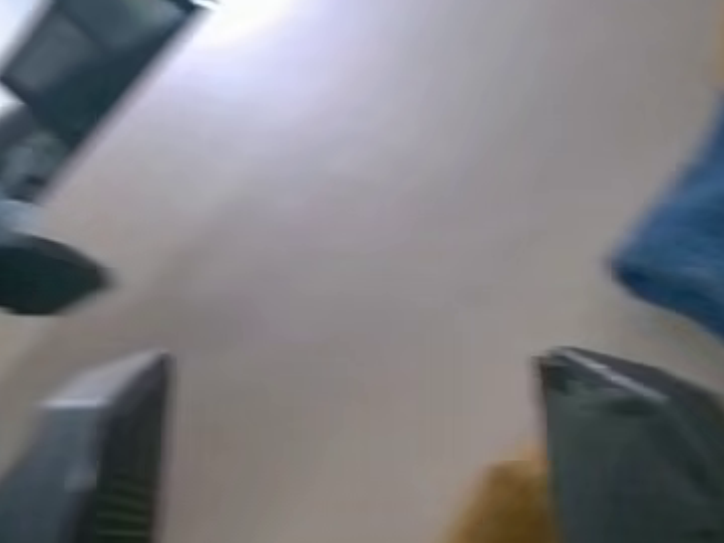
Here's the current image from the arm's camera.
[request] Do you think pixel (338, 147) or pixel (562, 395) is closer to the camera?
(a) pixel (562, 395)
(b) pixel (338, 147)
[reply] a
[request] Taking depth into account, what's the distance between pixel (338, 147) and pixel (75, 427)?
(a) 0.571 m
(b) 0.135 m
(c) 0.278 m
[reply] c
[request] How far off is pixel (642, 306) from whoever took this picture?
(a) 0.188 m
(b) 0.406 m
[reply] a
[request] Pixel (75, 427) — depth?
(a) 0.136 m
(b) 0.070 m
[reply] b
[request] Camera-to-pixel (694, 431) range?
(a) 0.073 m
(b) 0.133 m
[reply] a
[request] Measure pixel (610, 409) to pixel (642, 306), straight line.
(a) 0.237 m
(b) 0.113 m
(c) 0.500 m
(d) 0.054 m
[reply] b
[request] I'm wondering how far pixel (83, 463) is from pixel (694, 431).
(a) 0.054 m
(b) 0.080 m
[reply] a
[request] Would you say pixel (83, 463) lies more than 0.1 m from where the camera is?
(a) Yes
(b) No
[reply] b
